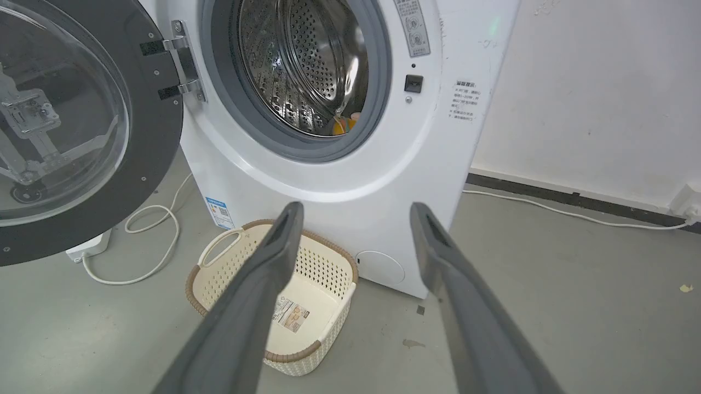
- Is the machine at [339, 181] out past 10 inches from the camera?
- yes
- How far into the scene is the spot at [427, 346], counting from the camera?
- 21.7 inches
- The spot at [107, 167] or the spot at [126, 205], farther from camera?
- the spot at [126, 205]
